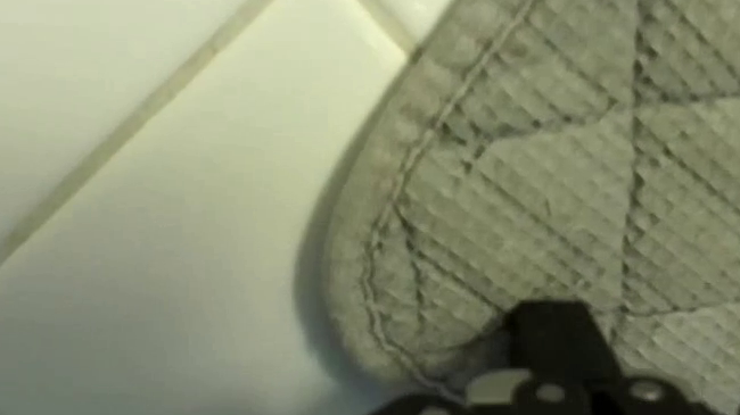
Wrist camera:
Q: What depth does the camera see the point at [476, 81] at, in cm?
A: Approximately 14.5 cm.
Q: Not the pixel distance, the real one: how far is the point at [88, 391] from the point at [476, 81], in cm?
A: Approximately 9.6 cm.
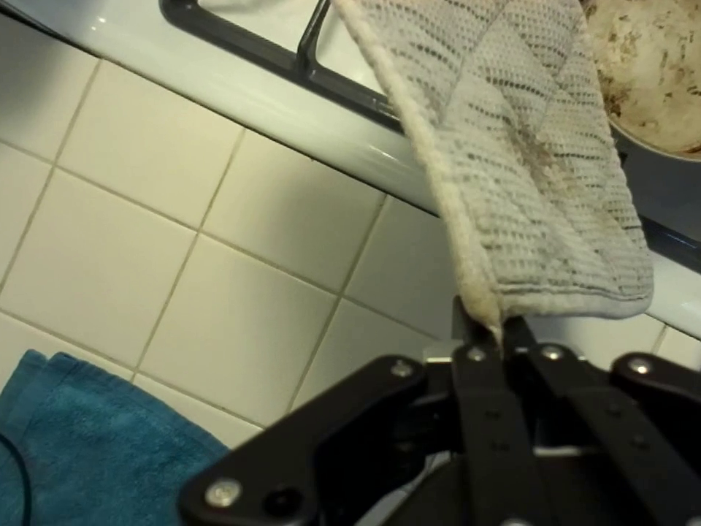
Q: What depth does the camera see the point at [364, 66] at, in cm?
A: Approximately 41.3 cm.
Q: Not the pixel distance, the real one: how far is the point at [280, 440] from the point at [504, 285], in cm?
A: Approximately 8.5 cm.
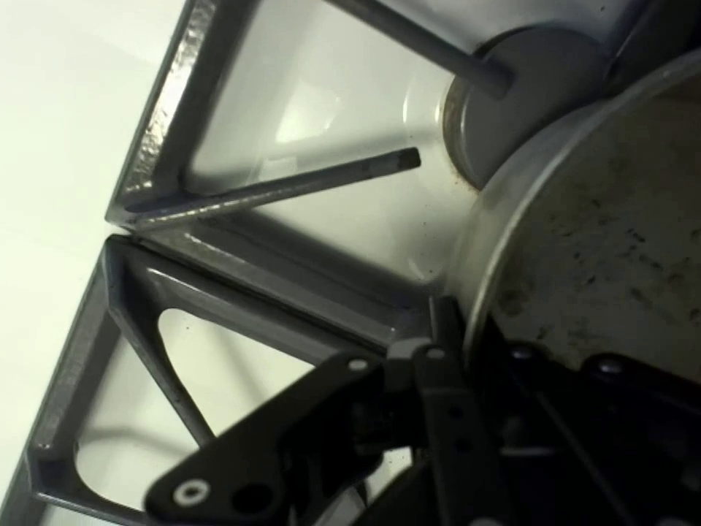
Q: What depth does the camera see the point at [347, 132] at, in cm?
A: Approximately 22.7 cm.
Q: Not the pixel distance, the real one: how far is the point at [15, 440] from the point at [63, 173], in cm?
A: Approximately 14.2 cm.
